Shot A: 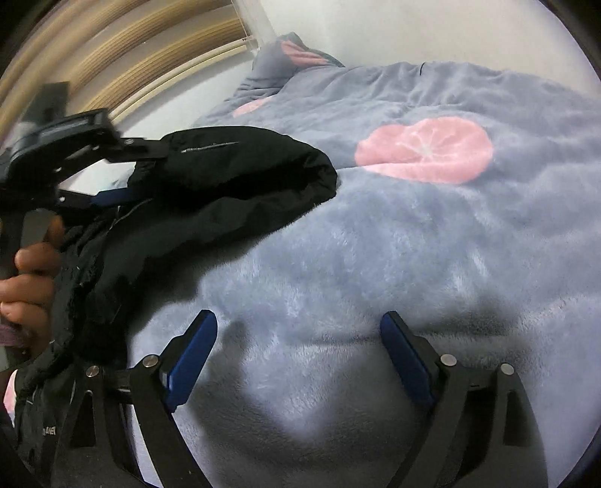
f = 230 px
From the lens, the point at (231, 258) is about 14.8 cm away.
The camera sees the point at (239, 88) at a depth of 63.1 cm.
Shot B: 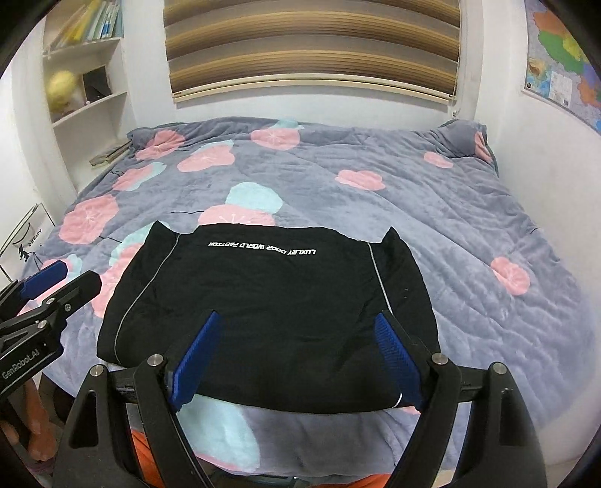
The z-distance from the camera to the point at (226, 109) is 90.7 cm.
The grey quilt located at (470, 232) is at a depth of 47.6 cm.
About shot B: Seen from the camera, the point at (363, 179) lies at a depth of 65.6 cm.
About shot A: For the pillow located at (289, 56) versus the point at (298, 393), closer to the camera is the point at (298, 393).
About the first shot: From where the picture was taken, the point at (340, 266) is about 11.7 cm away.
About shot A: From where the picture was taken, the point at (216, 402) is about 8.6 cm away.
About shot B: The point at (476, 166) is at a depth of 66.8 cm.
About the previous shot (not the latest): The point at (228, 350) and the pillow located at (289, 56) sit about 73.7 cm from each other.
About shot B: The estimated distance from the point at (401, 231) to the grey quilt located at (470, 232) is 20.7 cm.
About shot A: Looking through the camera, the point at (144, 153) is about 12.3 cm away.
